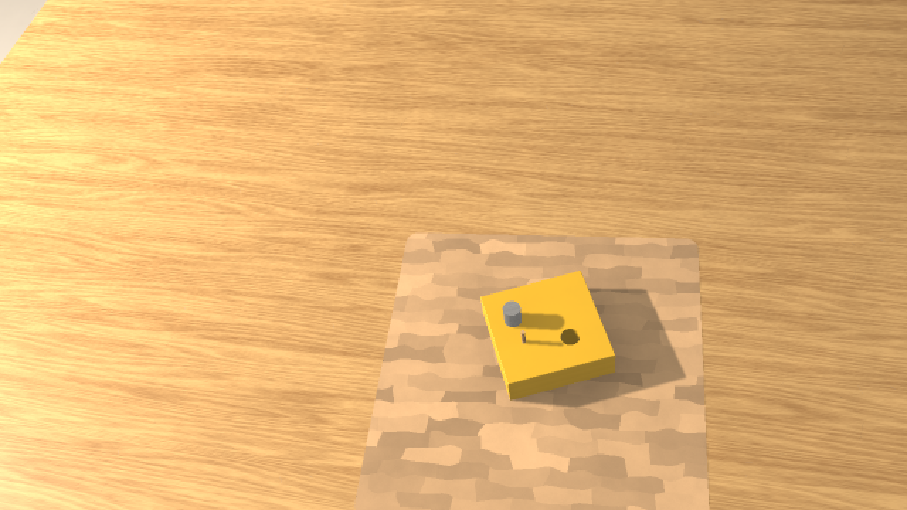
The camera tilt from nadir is 38 deg.
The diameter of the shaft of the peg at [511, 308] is 0.021 meters.
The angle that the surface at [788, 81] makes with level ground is 0 deg.
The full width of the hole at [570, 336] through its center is 0.022 meters.
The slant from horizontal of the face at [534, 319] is 0 deg.
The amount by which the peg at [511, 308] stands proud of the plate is 0.024 meters.
